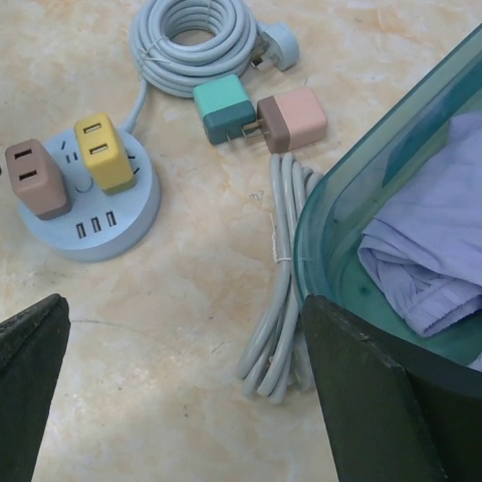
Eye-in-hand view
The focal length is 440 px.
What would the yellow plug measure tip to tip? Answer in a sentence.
It comes to about 5.6 cm.

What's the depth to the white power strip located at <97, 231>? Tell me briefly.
Depth: 32.1 cm.

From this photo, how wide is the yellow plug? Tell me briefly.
Looks like 2.8 cm.

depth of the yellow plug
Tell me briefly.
About 29.3 cm.

